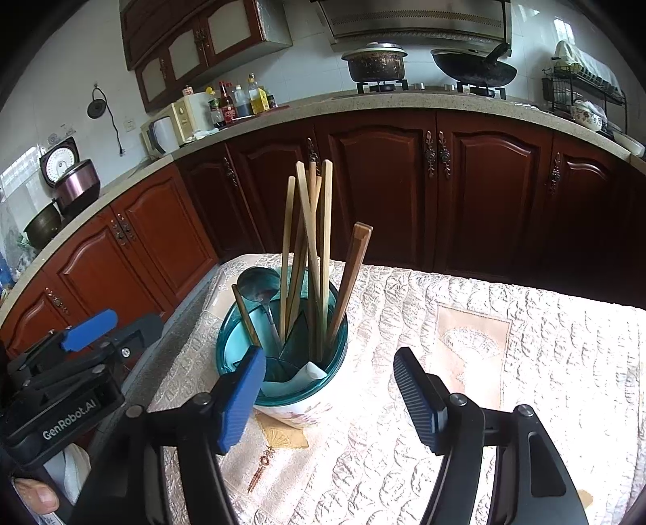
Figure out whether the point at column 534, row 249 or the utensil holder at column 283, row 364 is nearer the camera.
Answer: utensil holder at column 283, row 364
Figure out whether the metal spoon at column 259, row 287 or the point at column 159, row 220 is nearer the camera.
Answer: metal spoon at column 259, row 287
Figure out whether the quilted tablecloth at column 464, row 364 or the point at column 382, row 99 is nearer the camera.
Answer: quilted tablecloth at column 464, row 364
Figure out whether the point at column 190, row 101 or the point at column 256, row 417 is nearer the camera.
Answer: point at column 256, row 417
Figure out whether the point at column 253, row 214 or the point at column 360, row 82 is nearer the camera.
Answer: point at column 360, row 82
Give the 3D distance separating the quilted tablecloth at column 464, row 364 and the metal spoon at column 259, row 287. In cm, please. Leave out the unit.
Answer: 24.6
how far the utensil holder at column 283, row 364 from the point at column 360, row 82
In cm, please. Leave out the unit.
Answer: 105.1
